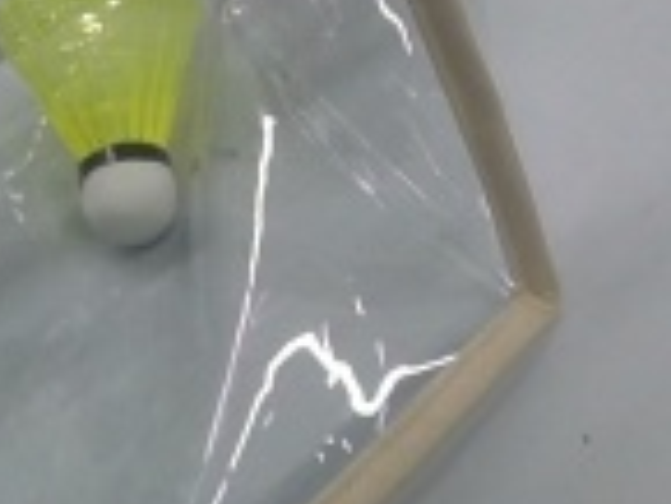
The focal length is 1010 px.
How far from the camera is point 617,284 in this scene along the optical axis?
253 mm

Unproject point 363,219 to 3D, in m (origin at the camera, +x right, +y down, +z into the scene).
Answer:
(0.008, -0.009, 0.279)

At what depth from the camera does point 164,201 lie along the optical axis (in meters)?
0.280

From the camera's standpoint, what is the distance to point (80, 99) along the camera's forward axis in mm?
284

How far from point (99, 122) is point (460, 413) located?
0.425 feet

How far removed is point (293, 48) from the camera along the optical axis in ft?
1.084

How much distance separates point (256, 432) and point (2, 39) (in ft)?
0.460

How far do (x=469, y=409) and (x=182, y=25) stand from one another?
14.5 cm

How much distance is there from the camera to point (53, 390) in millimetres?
258

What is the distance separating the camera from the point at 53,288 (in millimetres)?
280

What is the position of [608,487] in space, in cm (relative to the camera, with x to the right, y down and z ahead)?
(5.9, 5.0, 22.1)

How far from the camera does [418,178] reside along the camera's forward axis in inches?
11.26

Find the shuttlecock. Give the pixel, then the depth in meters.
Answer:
(108, 76), 0.285 meters

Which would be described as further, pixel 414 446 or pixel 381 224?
pixel 381 224

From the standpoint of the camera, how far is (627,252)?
0.260 m

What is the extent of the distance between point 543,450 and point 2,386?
0.135 metres

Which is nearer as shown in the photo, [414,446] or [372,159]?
[414,446]

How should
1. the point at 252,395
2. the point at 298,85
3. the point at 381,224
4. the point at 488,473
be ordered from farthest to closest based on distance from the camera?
the point at 298,85 → the point at 381,224 → the point at 252,395 → the point at 488,473
